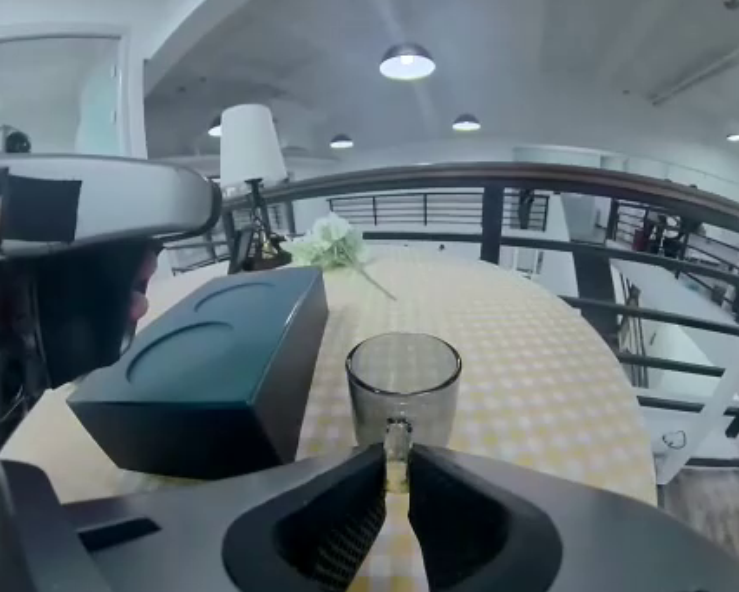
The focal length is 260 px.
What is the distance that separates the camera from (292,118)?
4488mm

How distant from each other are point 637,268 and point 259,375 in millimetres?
4916

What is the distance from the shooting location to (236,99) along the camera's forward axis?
387.9 cm

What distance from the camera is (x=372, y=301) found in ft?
1.262

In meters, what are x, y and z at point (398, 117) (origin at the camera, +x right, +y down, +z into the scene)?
(0.482, -3.507, 4.648)

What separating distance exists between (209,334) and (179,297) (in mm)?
449

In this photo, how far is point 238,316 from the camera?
8.05 inches

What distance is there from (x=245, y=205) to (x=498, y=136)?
17.065 feet

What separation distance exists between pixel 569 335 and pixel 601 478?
180mm

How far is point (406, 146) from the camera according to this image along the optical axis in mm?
5312

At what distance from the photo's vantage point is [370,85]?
4089 mm

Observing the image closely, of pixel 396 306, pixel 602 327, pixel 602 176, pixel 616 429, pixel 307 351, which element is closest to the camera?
pixel 616 429

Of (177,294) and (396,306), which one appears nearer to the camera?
(396,306)

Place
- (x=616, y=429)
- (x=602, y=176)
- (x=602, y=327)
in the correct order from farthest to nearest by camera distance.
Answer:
(x=602, y=327), (x=602, y=176), (x=616, y=429)

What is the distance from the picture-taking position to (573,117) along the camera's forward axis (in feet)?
11.322

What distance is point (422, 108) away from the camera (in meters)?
4.387

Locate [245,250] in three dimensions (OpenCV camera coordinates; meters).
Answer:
(-0.303, -0.113, 0.621)

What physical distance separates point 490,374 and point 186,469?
24.0 cm

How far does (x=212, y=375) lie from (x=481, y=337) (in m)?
0.244

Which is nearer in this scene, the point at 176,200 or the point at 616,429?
the point at 176,200

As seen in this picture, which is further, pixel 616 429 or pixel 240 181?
pixel 240 181

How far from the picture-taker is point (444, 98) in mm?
4086

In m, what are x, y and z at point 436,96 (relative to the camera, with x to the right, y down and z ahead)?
(1.107, -3.648, 4.095)
